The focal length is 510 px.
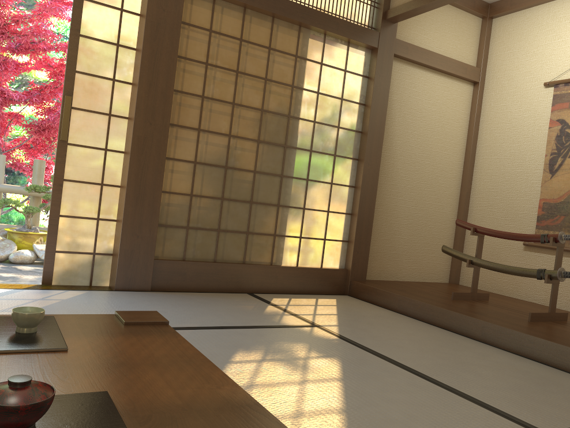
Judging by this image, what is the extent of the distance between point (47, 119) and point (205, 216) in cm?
355

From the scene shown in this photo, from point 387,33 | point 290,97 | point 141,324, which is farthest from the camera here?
point 387,33

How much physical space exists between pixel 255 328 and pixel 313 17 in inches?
104

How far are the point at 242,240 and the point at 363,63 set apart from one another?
1952 mm

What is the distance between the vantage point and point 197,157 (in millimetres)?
3891

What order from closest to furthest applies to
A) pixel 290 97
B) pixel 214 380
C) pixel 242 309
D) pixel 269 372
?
pixel 214 380, pixel 269 372, pixel 242 309, pixel 290 97

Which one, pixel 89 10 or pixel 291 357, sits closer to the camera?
pixel 291 357

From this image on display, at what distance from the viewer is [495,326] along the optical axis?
3.29 metres

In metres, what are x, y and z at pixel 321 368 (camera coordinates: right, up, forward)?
(0.17, -0.72, 2.36)

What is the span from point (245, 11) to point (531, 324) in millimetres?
3099

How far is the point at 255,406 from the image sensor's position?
0.98m

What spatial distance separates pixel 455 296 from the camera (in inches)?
164

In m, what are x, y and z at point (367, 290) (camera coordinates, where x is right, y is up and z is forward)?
(0.71, -0.66, 4.41)

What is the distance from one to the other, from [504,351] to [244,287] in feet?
6.44

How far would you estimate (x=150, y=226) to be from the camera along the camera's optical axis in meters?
3.66

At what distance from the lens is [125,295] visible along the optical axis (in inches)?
135

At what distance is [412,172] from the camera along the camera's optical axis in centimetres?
498

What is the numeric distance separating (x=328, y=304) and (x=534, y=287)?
200cm

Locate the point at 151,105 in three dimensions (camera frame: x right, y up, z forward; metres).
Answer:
(-0.94, 0.76, 3.60)

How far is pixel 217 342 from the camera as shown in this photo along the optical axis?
2.59 metres

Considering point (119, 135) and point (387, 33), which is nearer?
point (119, 135)

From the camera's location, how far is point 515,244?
480 cm

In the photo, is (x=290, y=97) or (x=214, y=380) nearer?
(x=214, y=380)
